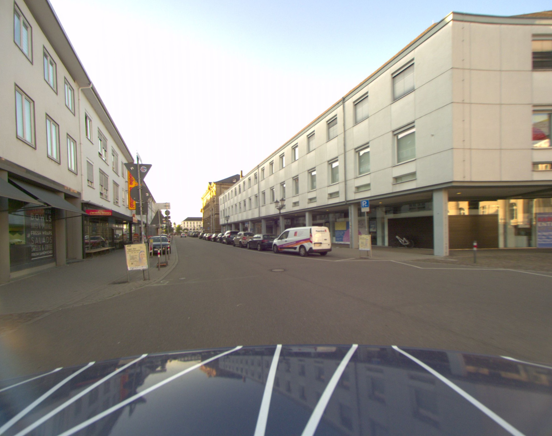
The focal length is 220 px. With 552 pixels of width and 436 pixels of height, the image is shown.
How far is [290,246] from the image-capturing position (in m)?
14.2

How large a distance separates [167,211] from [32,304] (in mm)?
10649

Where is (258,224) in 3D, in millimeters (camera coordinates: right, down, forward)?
(-4008, 1768, 53134)

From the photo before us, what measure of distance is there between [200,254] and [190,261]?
3655 millimetres

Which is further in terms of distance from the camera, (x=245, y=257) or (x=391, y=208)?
(x=391, y=208)

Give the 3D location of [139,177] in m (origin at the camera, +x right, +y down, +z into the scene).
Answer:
(-4.77, -1.39, 8.07)

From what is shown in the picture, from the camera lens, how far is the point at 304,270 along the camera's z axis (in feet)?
29.1

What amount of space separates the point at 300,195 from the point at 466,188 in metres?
14.4

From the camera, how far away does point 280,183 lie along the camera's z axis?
28.1 metres

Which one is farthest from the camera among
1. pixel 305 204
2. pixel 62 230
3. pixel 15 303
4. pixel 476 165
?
pixel 305 204

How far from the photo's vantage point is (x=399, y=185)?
43.1 ft

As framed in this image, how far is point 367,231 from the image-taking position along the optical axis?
19336mm

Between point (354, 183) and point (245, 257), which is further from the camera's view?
point (354, 183)

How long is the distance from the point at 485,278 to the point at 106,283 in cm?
1291

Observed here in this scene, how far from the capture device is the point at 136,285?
7.51 meters

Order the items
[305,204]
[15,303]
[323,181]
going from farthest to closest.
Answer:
[305,204] → [323,181] → [15,303]

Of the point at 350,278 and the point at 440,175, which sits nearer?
the point at 350,278

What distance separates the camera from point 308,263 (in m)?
10.9

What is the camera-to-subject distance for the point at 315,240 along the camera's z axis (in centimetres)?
1277

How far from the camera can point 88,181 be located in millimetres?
16058

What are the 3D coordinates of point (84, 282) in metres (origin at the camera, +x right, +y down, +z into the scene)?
(-6.94, 2.38, 8.15)

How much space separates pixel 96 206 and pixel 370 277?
58.2ft

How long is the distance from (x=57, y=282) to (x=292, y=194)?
66.6 feet
